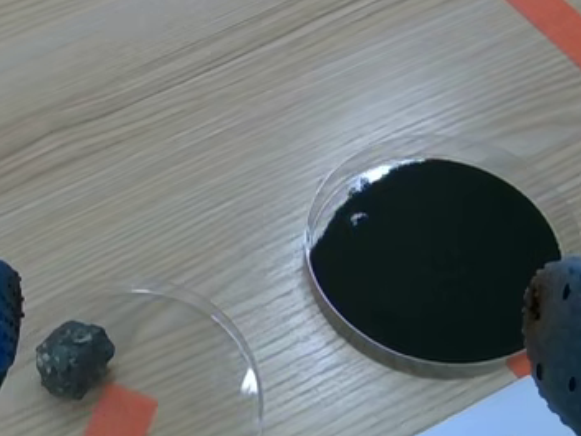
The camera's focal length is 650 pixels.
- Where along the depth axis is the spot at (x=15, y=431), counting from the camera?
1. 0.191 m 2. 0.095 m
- 1.
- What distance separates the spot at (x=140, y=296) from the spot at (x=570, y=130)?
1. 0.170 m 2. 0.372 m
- 1.
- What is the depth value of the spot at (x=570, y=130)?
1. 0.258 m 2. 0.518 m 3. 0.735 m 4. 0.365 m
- 1.
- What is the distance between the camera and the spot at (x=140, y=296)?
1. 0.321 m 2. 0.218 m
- 2.
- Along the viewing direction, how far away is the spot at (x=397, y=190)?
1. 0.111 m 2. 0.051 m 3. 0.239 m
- 3.
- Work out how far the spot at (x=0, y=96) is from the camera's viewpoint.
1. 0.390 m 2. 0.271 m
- 2.
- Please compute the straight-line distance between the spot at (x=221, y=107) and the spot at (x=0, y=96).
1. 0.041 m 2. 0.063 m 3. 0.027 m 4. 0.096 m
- 4.
